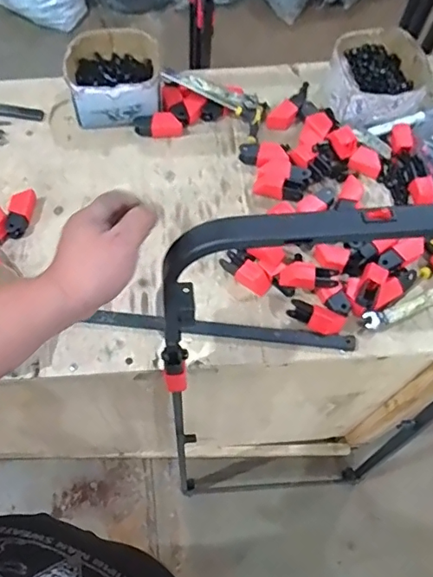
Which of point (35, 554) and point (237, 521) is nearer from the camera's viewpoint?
point (35, 554)

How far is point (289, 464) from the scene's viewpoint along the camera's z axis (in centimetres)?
137.7

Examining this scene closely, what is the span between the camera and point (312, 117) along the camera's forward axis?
98.1 centimetres

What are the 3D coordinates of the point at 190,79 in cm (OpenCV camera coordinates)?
(-4.9, -35.7, 94.7)

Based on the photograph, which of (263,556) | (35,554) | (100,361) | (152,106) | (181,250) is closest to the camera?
(35,554)

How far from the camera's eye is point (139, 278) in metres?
0.803

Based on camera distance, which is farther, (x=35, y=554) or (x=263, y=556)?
(x=263, y=556)

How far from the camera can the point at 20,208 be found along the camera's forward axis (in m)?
0.846

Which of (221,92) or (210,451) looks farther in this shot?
(210,451)

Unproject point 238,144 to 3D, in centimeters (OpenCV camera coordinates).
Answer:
(3.7, -25.5, 97.1)

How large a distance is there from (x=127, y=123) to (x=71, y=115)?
4.54 inches

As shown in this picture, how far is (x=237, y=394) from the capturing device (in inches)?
38.06

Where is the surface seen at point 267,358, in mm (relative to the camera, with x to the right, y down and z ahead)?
(76, 108, 759)

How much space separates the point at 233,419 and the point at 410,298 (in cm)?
49.0

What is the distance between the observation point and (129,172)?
90.6 cm

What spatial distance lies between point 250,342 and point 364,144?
424 millimetres

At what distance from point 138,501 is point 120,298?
30.41 inches

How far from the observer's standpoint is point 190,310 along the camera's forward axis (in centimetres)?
57.1

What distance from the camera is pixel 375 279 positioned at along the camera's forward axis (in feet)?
2.550

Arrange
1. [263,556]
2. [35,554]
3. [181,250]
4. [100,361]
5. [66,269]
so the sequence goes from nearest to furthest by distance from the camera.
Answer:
[35,554], [66,269], [181,250], [100,361], [263,556]

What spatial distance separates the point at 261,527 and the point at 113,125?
1040 millimetres

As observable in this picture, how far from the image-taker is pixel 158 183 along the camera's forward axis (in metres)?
0.910

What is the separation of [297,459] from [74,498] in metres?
0.633
